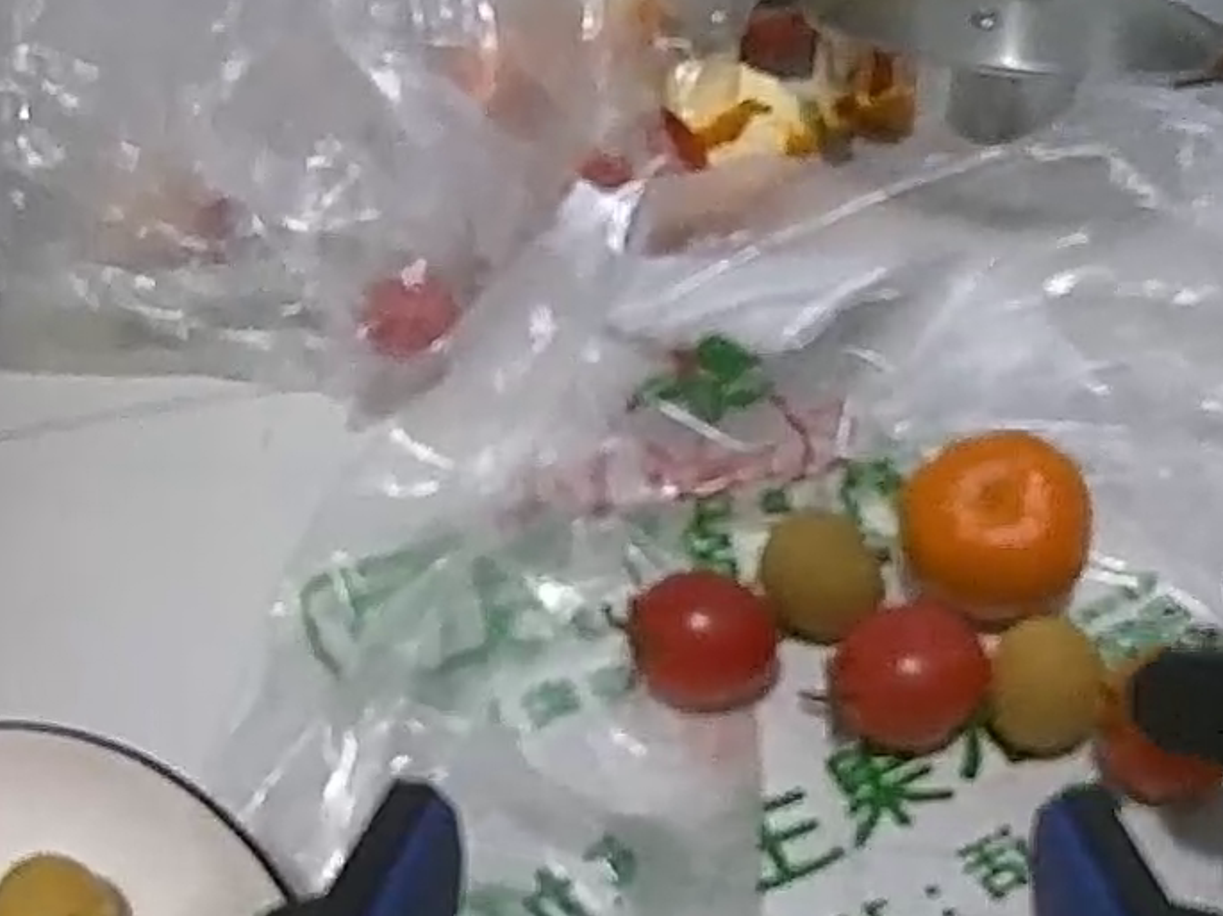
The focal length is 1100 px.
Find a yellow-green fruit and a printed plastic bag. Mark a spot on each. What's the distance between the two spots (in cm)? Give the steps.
Yellow-green fruit: pixel (1045, 672), depth ~ 19.4 cm
Printed plastic bag: pixel (241, 34), depth ~ 25.8 cm
Offset in the image plane ~ 25.2 cm
Depth offset = 25.8 - 19.4 = 6.4 cm
Distance = sqrt(offset in the image plane**2 + depth offset**2) = sqrt(25.2**2 + 6.4**2) = 26.0 cm
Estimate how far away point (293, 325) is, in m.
0.305
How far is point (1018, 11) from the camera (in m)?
0.361
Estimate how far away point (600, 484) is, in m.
0.240
